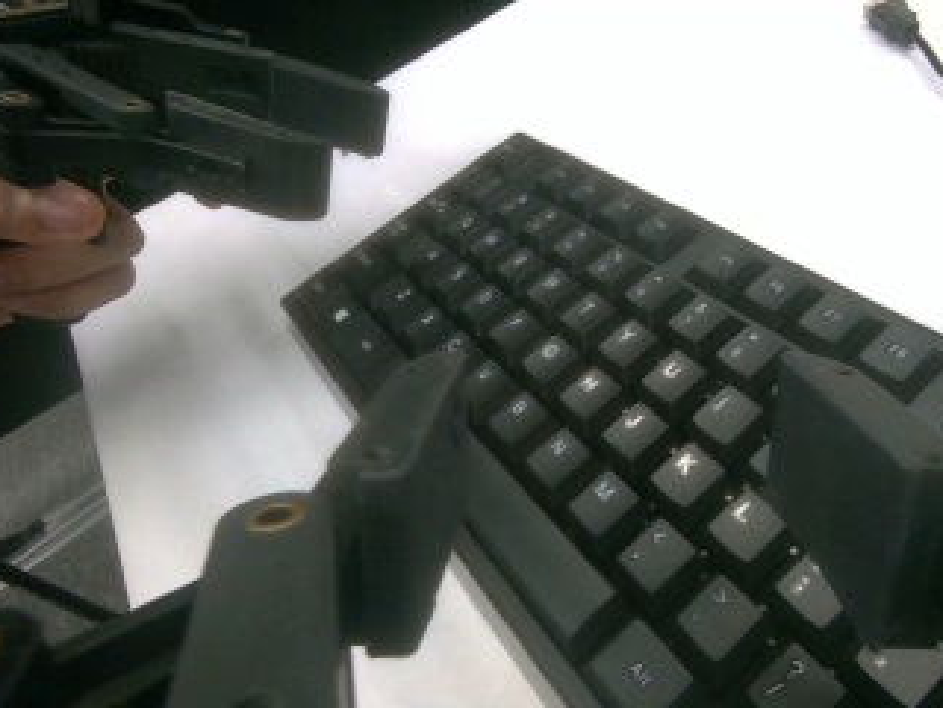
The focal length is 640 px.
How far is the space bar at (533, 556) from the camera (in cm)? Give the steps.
Physical span ≈ 1.7 cm
Opposite edges: (507, 578), (563, 533)
Span in the image = sqrt((563 - 507)^2 + (578 - 533)^2) = 72 px
Depth = focal length * physical span / span in the image = 640 * 1.7 / 72 = 15.1 cm
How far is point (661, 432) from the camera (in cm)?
16.4
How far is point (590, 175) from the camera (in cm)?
24.7
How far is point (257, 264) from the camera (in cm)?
30.9
